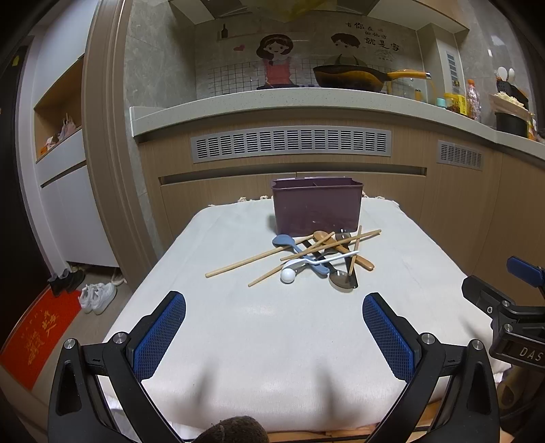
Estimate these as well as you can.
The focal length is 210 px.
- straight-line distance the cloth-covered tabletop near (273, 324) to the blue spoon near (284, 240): 18.0 cm.
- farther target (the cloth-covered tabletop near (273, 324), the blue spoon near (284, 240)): The blue spoon.
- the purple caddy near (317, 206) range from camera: 40.0 cm.
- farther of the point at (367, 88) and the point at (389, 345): The point at (367, 88).
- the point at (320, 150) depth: 53.7 cm.
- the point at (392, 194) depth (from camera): 57.3 cm.
